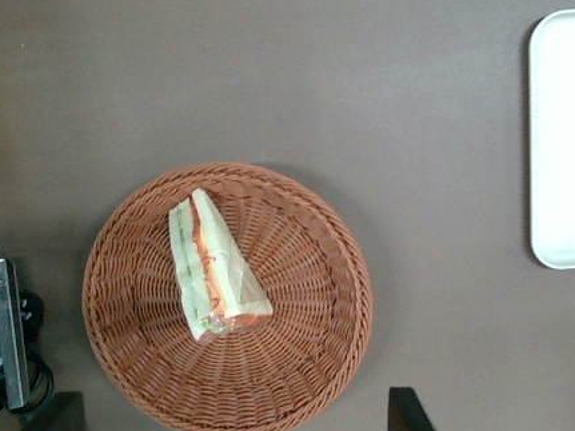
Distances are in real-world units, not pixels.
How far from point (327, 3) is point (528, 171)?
27.2 centimetres

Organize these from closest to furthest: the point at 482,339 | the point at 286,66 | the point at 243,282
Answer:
the point at 243,282, the point at 286,66, the point at 482,339

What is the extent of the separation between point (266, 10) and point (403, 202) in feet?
0.794

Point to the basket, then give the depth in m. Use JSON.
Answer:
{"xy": [318, 362], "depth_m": 0.557}

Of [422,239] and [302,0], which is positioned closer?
[302,0]

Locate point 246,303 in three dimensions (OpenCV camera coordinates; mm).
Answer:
(-37, 80, 472)

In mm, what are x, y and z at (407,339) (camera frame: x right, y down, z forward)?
(135, 139, 574)

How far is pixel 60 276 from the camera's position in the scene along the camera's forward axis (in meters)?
0.579

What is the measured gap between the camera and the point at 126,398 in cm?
60.2

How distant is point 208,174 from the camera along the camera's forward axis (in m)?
0.499

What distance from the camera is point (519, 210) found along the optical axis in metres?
0.543

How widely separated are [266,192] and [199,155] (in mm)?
89

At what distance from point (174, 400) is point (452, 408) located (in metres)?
0.315

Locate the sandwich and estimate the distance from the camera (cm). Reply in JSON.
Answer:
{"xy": [214, 267], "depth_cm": 46.8}

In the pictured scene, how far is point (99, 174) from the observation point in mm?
558

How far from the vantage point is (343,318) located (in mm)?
540

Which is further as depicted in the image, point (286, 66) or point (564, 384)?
point (564, 384)

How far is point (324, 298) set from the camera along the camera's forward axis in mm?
557

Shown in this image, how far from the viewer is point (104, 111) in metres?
0.547
